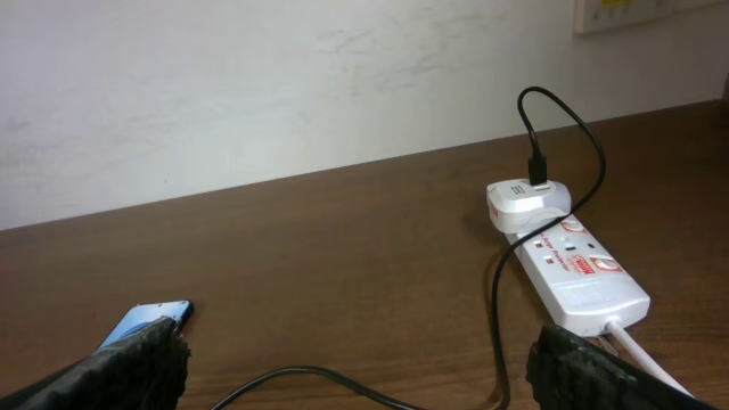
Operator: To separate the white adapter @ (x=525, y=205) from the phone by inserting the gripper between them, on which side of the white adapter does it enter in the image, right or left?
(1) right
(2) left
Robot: (2)
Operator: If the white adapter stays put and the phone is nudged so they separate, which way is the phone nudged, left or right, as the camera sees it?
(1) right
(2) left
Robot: (2)
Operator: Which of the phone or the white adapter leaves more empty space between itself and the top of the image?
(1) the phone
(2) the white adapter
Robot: (1)
